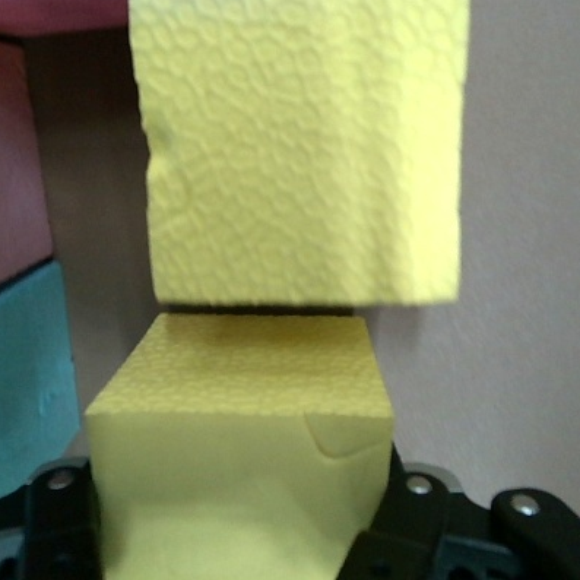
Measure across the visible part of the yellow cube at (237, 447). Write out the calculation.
Real size ≈ 5.8 cm
Endpoints: (91, 447), (390, 447)
Apparent size = 390 - 91 = 299 px
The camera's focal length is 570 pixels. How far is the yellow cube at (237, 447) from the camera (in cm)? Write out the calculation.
Distance from the camera = focal length × real size / apparent size = 570 × 5.8 / 299 = 11.1 cm
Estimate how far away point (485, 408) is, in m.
0.175
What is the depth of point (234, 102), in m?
0.100
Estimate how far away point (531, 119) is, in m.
0.155
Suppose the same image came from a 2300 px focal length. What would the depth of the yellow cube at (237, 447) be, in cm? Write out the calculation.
Distance from the camera = focal length × real size / apparent size = 2300 × 5.8 / 299 = 44.6 cm
